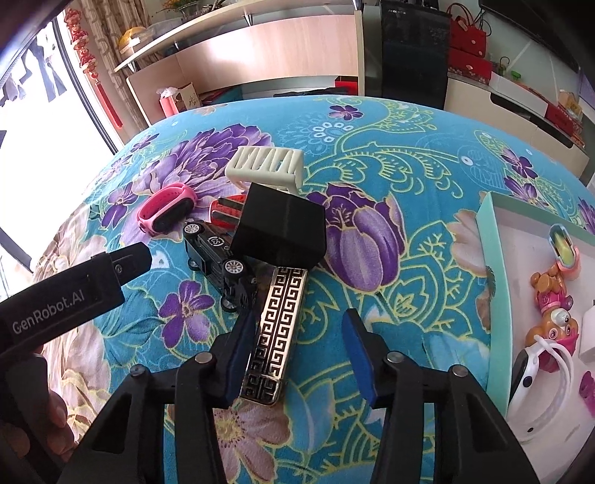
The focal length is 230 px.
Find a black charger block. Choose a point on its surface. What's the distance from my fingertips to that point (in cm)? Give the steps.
Where the fingertips would meet: pixel (298, 319), depth ≈ 12.9 cm
Black charger block: pixel (282, 227), depth ≈ 12.3 cm
Ahead = object depth − fingertip depth = 12.3 − 12.9 = -0.6 cm
Right of the fingertips ≈ -0.9 cm
Down from the fingertips ≈ -5.2 cm
Distance = √(ahead² + right² + down²) = √((-0.6)² + (-0.9)² + (-5.2)²) = 5.3 cm
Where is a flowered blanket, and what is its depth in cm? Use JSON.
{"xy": [399, 177], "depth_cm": 17.9}
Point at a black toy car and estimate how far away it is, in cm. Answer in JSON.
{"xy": [207, 242], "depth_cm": 13.0}
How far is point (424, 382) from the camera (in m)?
0.065
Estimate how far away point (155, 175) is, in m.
0.240
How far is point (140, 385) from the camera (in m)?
0.056
